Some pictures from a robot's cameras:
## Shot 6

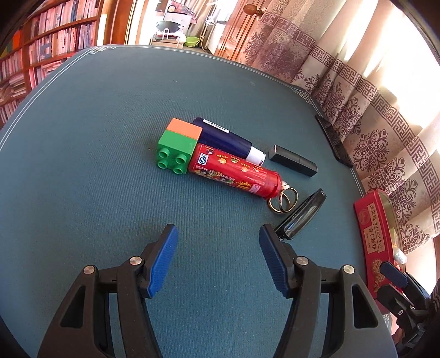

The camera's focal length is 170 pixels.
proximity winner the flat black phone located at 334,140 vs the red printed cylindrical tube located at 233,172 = red printed cylindrical tube
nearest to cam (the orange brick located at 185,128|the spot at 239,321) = spot at 239,321
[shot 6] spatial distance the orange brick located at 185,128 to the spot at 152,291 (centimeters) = 14
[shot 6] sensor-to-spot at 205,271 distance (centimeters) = 12
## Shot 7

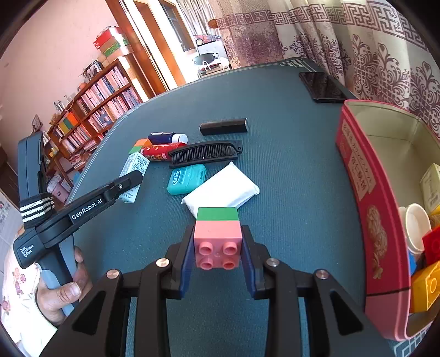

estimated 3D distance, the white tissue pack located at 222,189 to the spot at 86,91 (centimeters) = 180
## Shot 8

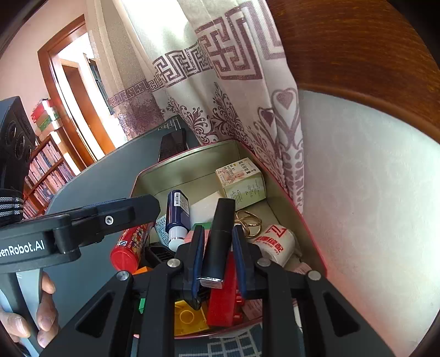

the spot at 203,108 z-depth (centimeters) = 24
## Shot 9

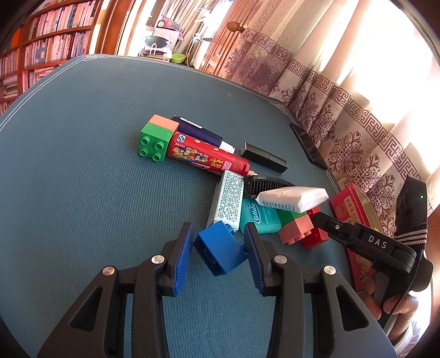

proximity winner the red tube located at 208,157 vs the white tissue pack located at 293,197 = white tissue pack
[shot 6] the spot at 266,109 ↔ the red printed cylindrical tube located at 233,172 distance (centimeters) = 22
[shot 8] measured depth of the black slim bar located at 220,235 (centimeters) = 12
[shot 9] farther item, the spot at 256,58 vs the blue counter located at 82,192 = spot at 256,58
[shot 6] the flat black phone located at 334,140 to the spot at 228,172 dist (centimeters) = 37
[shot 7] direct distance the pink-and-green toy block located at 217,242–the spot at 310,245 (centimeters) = 9
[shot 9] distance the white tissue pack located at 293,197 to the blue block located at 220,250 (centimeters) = 8
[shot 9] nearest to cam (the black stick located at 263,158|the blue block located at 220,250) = blue block
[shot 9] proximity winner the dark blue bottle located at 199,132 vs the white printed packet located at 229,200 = white printed packet
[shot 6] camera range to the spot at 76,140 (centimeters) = 14
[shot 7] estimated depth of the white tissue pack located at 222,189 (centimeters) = 18
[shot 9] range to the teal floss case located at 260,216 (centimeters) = 17
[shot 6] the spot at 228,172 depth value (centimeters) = 15
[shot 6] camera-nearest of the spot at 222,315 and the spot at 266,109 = spot at 222,315
